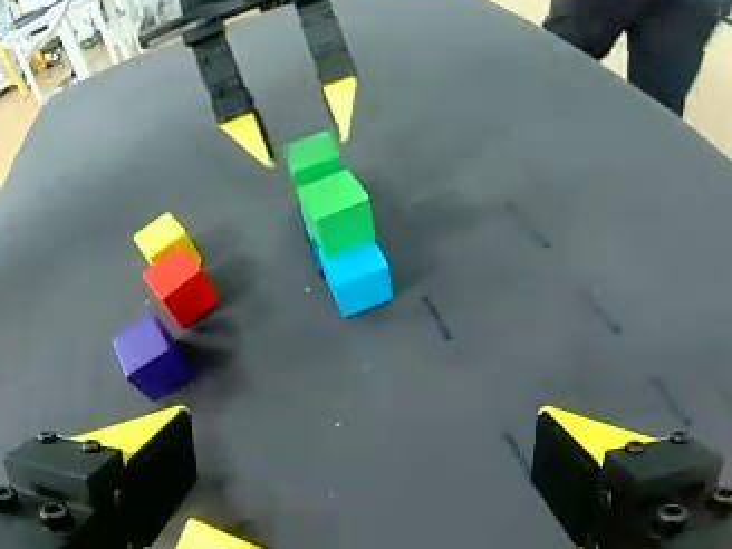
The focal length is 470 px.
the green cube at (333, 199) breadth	3.2 centimeters.
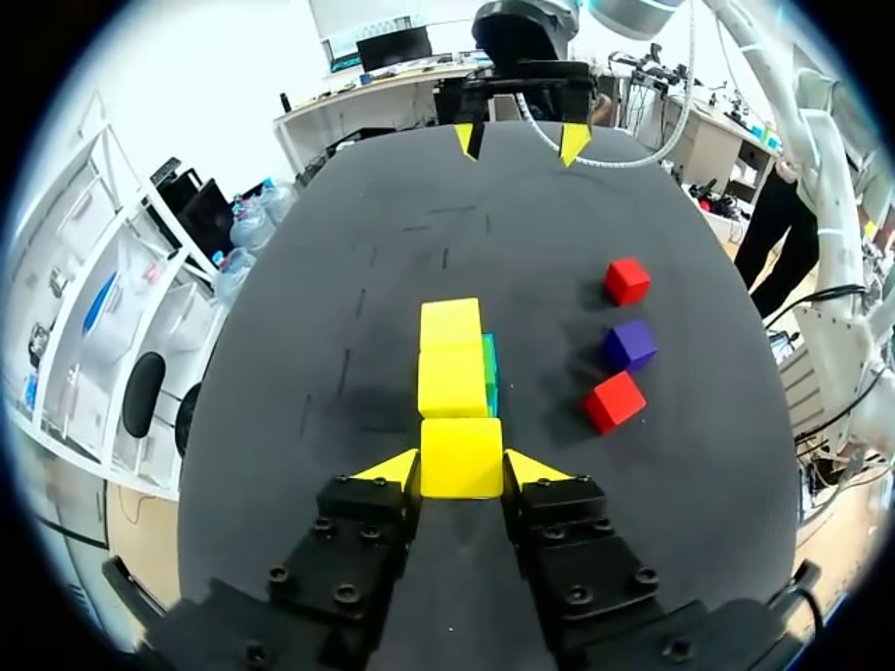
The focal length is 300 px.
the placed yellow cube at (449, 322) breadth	3.0 centimeters.
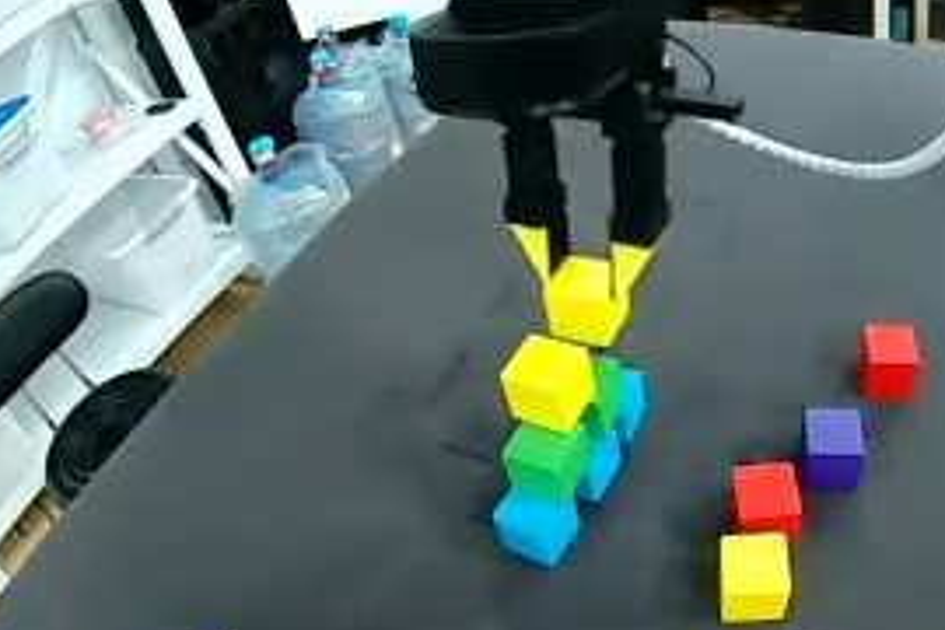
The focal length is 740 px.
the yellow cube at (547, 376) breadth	4.2 centimeters.
